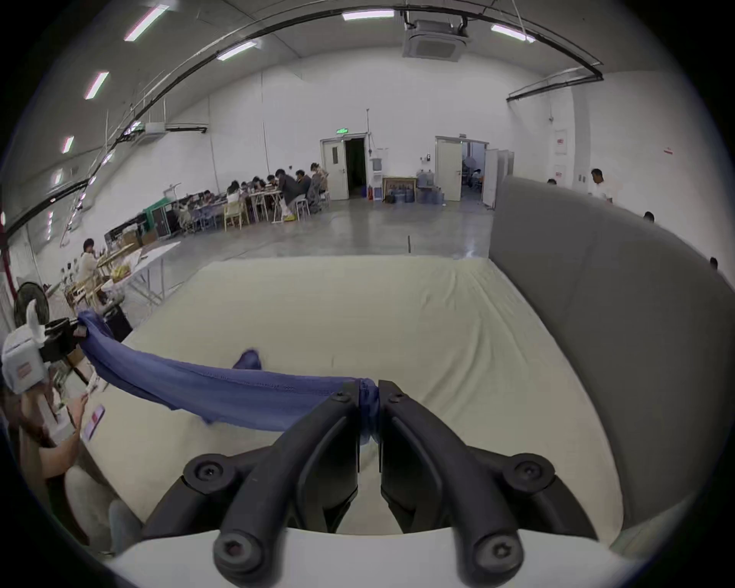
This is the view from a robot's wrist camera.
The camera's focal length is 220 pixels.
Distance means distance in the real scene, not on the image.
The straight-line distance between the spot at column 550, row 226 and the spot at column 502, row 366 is 0.534 metres.
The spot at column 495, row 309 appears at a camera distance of 0.763 metres.
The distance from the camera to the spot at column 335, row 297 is 0.899 metres.
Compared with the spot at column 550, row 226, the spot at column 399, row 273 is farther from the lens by 0.478 metres.
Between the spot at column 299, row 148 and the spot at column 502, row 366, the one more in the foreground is the spot at column 502, row 366.
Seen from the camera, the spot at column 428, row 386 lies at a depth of 0.519 metres.
